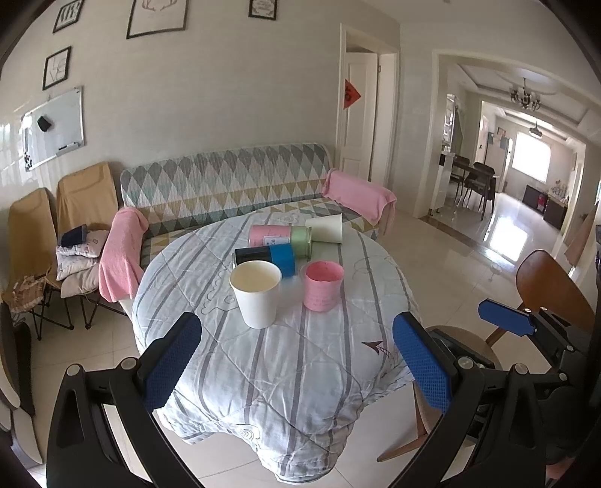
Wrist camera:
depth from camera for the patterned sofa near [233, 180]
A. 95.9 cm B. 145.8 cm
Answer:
B.
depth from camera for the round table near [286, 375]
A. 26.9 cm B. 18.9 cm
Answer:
A.
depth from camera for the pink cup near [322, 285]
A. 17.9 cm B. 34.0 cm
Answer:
B.
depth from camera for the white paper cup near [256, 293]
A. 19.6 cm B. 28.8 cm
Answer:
B.
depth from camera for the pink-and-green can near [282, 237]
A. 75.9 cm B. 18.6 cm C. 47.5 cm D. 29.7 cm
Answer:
C.
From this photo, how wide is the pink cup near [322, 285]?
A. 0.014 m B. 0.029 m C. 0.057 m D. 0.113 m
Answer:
C.
